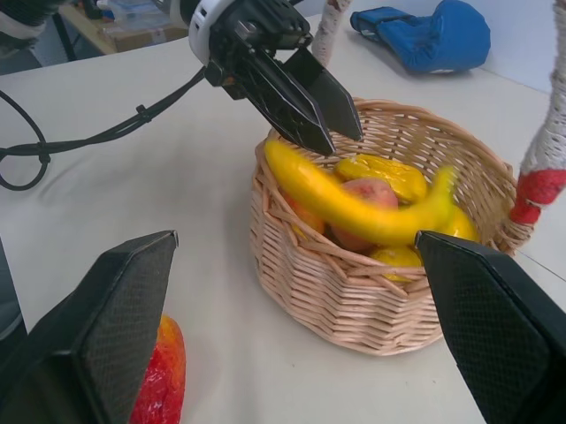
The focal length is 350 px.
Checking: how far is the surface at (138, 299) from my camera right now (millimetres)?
73
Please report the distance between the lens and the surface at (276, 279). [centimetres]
24.5
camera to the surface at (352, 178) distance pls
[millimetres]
305
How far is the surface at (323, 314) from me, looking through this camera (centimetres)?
23.0
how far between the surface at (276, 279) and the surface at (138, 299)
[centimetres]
17.7
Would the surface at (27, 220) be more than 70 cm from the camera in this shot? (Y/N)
N
